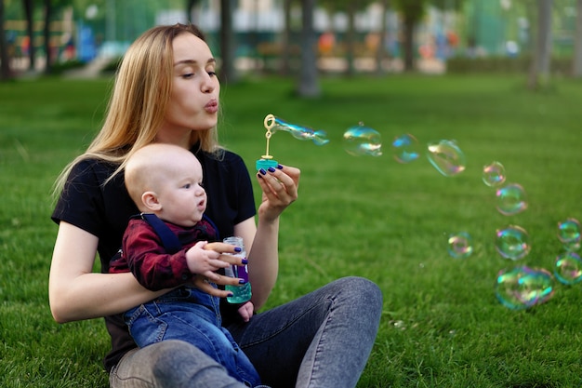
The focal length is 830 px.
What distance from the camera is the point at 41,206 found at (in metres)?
5.39

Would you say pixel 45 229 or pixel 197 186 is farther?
pixel 45 229

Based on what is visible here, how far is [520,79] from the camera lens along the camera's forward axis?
95.3 ft

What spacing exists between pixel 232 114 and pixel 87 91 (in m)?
6.84

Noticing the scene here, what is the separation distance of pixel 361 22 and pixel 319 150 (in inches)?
1927

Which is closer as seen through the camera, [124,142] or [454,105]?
[124,142]

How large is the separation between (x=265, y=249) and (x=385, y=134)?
8527 mm

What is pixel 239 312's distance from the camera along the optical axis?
2.68 meters

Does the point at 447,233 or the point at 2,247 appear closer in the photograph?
the point at 2,247

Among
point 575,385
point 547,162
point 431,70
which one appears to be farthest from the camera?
point 431,70

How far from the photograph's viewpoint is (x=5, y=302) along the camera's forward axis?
11.6 ft

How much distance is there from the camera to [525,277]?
3754 millimetres

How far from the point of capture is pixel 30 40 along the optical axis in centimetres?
2967

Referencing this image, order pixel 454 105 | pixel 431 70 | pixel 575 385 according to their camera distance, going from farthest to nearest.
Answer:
pixel 431 70, pixel 454 105, pixel 575 385

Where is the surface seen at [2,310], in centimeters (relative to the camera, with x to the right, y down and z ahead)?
(-120, 48, 344)

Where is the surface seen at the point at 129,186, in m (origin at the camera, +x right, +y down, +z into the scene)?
(-0.46, -0.02, 2.35)

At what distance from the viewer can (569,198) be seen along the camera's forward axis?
6.36 meters

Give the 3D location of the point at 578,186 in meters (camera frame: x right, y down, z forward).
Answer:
(2.42, -0.06, 6.93)

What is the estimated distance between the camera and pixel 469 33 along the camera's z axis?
48.8 m

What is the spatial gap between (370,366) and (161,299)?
106cm

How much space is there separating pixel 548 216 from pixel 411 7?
35.3 metres

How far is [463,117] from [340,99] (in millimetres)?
5051

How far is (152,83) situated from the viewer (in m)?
2.39
